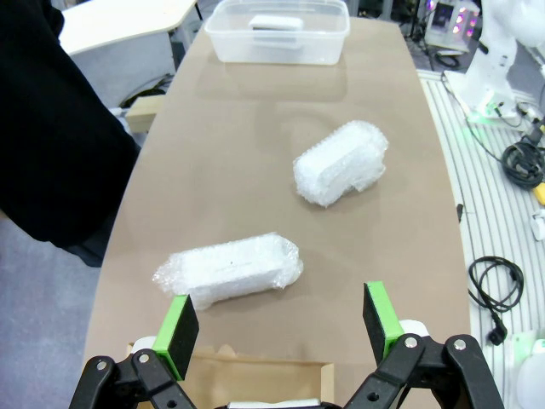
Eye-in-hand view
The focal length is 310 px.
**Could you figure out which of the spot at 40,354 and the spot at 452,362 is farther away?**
The spot at 40,354.

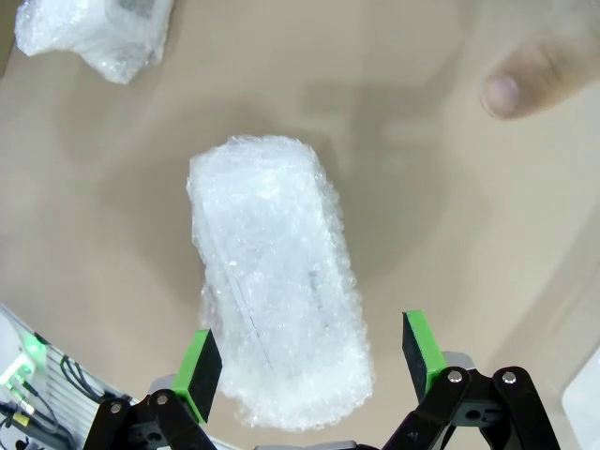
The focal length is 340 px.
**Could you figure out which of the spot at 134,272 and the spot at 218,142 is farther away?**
The spot at 134,272.

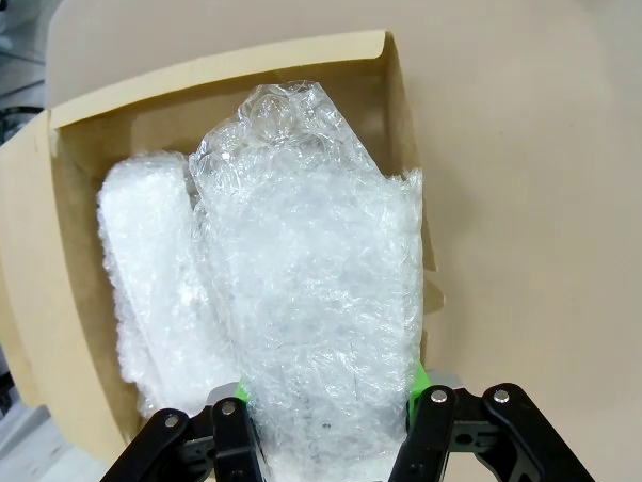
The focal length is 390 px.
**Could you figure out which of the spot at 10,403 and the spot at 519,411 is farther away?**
The spot at 10,403.

